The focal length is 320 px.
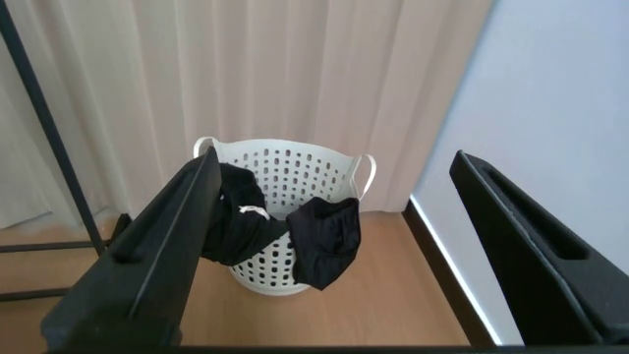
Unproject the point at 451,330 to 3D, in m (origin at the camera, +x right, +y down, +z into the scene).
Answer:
(0.402, 0.446, 0.920)

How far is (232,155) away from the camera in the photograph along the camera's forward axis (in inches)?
36.48

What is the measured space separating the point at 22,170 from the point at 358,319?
1056 millimetres

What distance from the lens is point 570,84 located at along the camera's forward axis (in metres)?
0.62

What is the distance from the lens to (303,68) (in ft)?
2.77

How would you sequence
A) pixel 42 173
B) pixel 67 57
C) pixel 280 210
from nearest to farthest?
pixel 67 57, pixel 42 173, pixel 280 210

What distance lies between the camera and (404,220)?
1.26m

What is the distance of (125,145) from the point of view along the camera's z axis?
888 mm

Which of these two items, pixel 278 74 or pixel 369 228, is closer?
pixel 278 74

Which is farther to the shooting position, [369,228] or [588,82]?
[369,228]

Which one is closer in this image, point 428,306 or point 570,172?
point 570,172

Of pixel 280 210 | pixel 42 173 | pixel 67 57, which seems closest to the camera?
pixel 67 57

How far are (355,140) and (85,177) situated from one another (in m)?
0.84

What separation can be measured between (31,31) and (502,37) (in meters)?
1.11

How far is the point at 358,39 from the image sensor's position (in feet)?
2.64

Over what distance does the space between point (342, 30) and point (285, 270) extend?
62.4cm

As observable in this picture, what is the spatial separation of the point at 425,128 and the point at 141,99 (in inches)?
33.03

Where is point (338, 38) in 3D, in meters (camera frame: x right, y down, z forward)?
(0.064, -0.346, 0.796)

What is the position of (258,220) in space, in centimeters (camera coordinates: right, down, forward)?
(-11.5, 9.2, 67.9)

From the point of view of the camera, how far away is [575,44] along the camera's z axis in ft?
2.00

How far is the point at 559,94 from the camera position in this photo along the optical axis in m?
0.64

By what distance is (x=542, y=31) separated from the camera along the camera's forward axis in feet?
2.22

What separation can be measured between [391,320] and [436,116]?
625 millimetres
